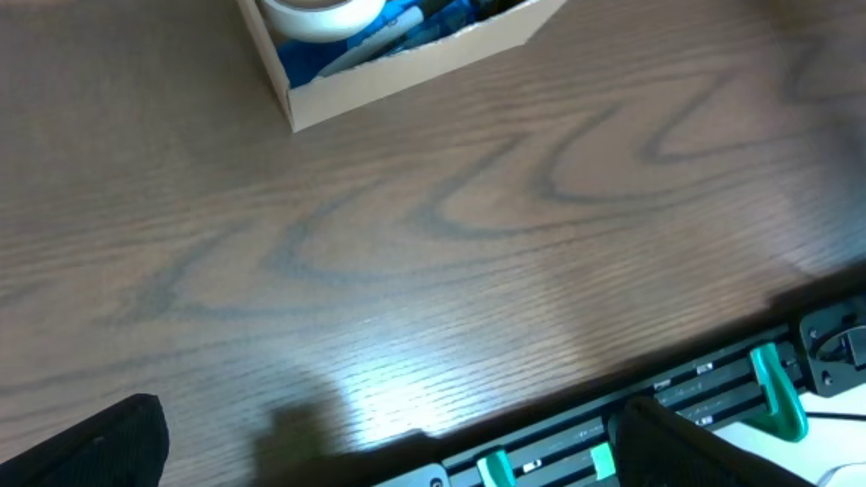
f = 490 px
**Question:** Fingertips to the marker at (368, 44): how far?
**Answer:** 0.291 m

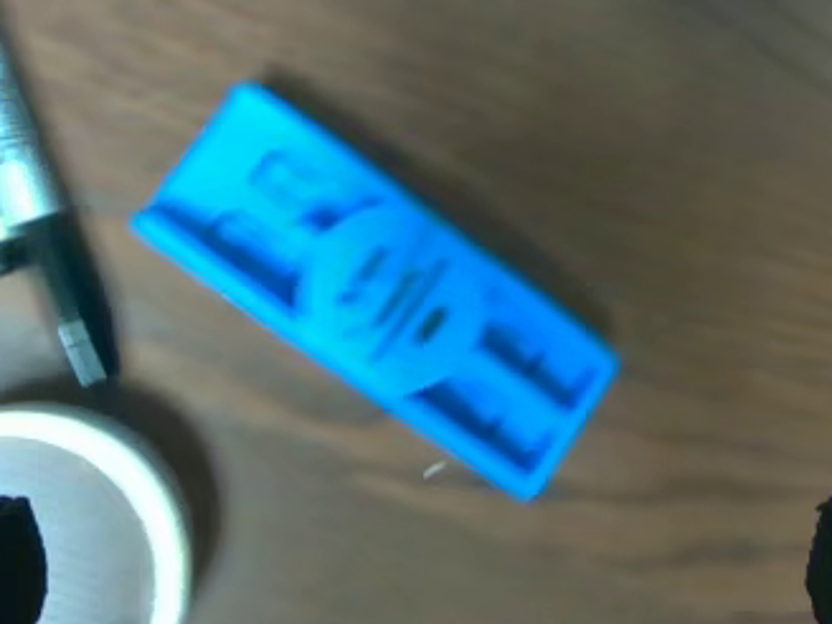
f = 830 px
**Question:** Fingertips to the blue plastic block at (280, 216): how far?
**Answer:** 0.151 m

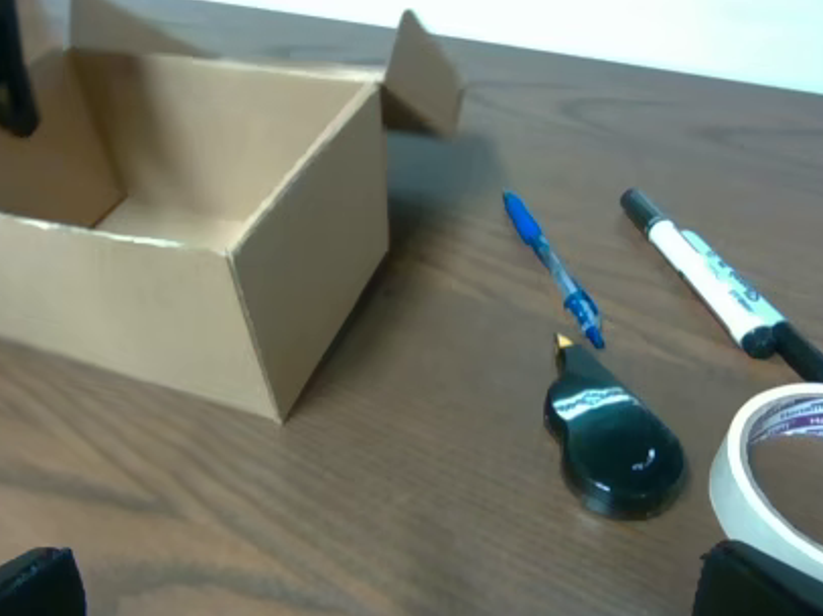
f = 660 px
**Question:** Fingertips to the box at (151, 242): how far?
**Answer:** 0.181 m

